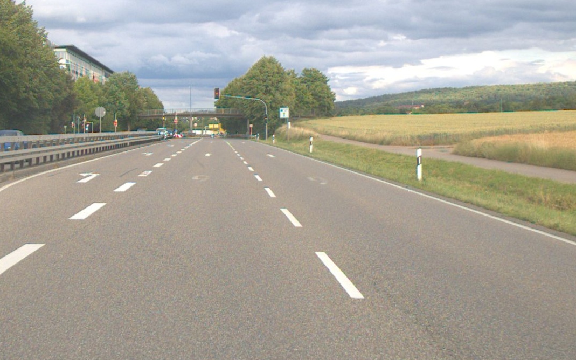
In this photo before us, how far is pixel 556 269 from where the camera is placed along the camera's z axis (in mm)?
9845

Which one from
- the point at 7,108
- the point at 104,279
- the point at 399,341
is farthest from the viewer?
the point at 7,108

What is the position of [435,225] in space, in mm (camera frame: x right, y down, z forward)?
(2350, 682, 14316)

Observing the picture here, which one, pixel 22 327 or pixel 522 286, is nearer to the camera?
pixel 22 327

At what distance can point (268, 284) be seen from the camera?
341 inches

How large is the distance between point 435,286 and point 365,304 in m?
1.14

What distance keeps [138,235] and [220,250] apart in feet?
6.13

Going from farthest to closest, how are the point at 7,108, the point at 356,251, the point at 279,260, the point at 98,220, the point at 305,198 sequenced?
the point at 7,108 > the point at 305,198 > the point at 98,220 > the point at 356,251 > the point at 279,260

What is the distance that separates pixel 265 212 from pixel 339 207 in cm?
202

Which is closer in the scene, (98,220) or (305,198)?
(98,220)

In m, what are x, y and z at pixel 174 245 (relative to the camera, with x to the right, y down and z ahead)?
(-1.48, 0.81, 11.30)

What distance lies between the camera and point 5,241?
11.3 m

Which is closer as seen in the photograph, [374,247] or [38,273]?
[38,273]

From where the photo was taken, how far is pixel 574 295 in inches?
332

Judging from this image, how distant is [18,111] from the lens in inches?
2998

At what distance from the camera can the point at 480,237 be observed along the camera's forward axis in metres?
12.7

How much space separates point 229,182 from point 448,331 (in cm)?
1783

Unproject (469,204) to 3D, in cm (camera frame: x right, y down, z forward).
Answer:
(371, 47, 1838)

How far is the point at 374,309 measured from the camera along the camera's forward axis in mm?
7626

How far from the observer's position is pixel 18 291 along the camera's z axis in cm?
788

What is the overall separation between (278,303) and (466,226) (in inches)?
281

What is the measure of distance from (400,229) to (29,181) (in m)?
13.3

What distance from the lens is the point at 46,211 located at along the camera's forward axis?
51.1 feet
